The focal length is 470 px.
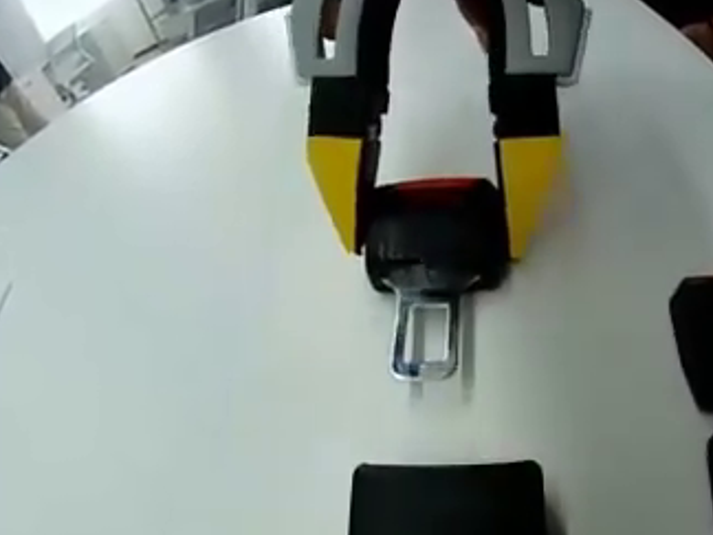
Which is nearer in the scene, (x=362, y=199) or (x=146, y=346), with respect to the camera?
(x=362, y=199)

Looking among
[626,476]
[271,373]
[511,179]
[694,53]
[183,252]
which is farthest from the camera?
[694,53]

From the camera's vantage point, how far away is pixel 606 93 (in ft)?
0.80

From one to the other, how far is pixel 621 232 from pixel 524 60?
84mm

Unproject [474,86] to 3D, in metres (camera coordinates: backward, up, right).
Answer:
(-0.271, 0.116, 0.066)

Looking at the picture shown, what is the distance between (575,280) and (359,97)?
4.09 inches

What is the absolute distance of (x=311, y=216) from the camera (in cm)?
22.5

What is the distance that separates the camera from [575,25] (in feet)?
0.43

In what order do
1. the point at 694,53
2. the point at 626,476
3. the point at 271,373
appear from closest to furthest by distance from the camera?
the point at 626,476, the point at 271,373, the point at 694,53

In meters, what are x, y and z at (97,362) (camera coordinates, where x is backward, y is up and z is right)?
(-0.211, -0.038, -0.134)

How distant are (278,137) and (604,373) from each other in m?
0.23

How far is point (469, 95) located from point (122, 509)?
0.908 feet

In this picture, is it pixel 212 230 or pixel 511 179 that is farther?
pixel 212 230

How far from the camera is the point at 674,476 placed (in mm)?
109

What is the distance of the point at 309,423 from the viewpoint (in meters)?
0.16

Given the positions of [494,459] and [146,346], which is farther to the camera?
[146,346]

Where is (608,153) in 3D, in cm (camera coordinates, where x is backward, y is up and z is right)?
(-20.7, 6.5, 12.1)

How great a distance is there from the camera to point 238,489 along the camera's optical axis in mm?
147

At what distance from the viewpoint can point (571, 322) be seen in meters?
0.15

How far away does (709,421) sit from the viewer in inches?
4.55

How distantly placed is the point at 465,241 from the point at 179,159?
235mm

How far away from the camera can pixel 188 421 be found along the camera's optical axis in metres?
0.17

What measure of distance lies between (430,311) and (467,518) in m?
0.09
